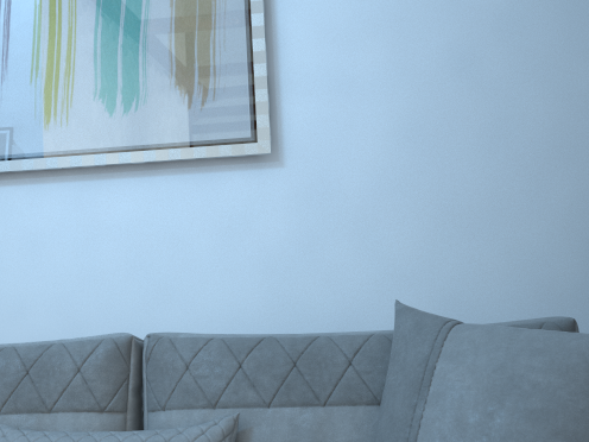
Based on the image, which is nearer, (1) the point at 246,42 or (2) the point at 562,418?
(2) the point at 562,418

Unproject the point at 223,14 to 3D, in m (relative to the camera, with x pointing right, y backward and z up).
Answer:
(-0.20, -2.95, 0.58)

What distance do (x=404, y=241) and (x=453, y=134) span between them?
318 mm

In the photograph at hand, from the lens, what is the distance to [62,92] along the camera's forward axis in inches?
117

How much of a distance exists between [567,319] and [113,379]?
970 millimetres

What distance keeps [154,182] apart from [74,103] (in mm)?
327

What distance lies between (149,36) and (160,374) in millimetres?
1095

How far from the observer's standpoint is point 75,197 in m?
2.99

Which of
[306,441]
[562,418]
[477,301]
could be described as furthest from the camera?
[477,301]

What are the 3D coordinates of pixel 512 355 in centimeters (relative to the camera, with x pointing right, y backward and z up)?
(39, -196, -24)

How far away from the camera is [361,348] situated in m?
2.26

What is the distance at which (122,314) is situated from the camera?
9.68 feet

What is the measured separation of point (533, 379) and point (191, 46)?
1472 millimetres

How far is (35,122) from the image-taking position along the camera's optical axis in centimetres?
299

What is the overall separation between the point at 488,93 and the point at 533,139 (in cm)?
17

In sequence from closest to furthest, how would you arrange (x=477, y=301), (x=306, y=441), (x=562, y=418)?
1. (x=562, y=418)
2. (x=306, y=441)
3. (x=477, y=301)

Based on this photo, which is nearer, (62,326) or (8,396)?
(8,396)

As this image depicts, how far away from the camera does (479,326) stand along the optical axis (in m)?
2.07

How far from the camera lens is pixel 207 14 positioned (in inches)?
116

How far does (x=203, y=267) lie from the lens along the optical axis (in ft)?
9.64

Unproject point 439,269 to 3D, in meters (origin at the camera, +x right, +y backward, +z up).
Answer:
(0.39, -2.87, -0.13)

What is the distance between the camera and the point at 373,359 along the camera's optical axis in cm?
224

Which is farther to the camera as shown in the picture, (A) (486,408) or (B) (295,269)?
(B) (295,269)
